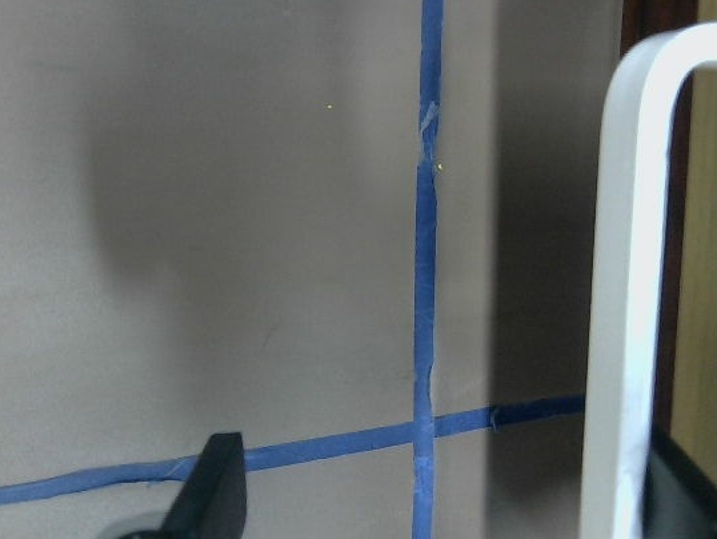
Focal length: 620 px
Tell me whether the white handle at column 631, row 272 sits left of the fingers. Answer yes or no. no
